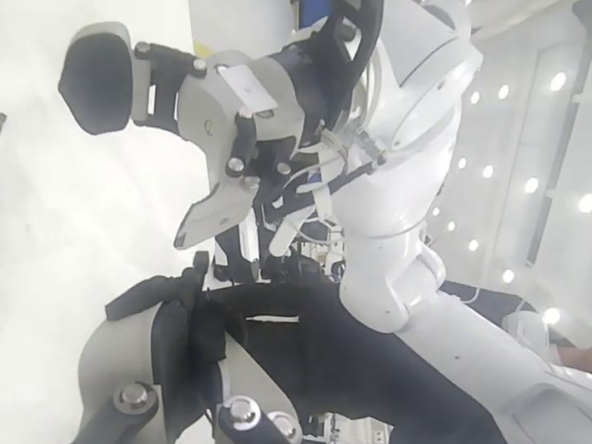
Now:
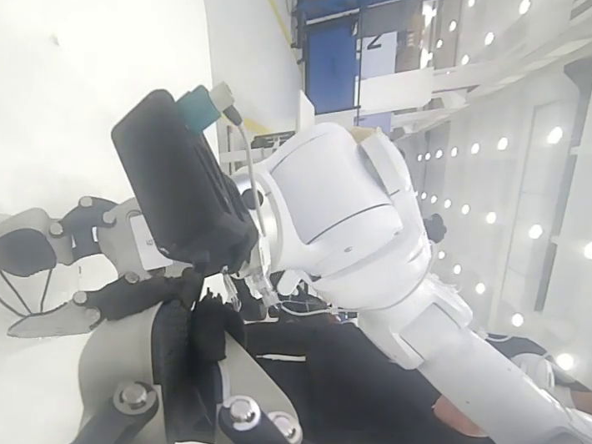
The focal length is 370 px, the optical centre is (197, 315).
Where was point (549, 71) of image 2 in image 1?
[557, 10]
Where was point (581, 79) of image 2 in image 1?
[589, 19]
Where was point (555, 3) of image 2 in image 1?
out of view
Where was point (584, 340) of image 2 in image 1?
[573, 297]
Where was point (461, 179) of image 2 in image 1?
[459, 131]
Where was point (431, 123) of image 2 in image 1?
hidden
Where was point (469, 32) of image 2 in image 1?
out of view
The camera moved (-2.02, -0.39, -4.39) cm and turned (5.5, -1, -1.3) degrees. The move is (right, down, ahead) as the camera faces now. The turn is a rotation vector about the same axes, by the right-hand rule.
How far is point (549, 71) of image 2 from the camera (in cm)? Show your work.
Match in image 1: (557, 10)
Lens distortion: small
With the camera's turn undone = (557, 10) rotated by (-5.5, 1, 1.3) degrees = (550, 69)
Parallax in y = 69 - 71 = -2 px, too small to triangulate
Depth by eye ≈ 465.8 cm
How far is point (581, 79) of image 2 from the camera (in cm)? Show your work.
Match in image 1: (589, 19)
Lens distortion: small
With the camera's turn undone = (589, 19) rotated by (-5.5, 1, 1.3) degrees = (582, 77)
Parallax in y = 77 - 79 = -2 px, too small to triangulate
Depth by eye ≈ 430.5 cm
